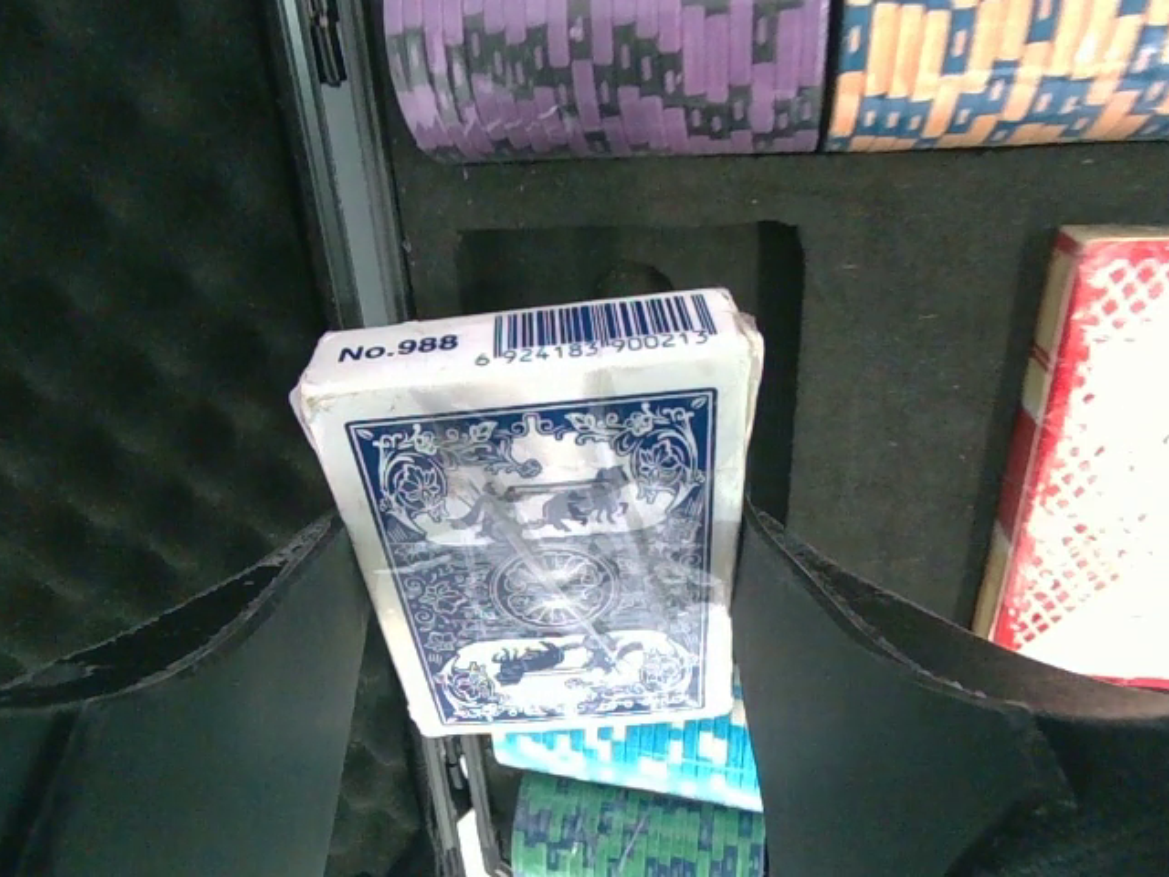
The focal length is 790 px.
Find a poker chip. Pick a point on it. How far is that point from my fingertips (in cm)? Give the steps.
Where the fingertips would meet: at (551, 528), depth ≈ 14.9 cm
Poker chip: at (528, 77), depth ≈ 12.3 cm
Ahead = object depth - fingertip depth = 12.3 - 14.9 = -2.6 cm
Right of the fingertips ≈ -0.3 cm
Down from the fingertips ≈ -7.4 cm
Straight-line distance = sqrt(ahead^2 + right^2 + down^2) = sqrt((-2.6)^2 + (-0.3)^2 + (-7.4)^2) = 7.8 cm
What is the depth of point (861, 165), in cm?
13.2
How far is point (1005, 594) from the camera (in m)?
0.153
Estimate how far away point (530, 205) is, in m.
0.149
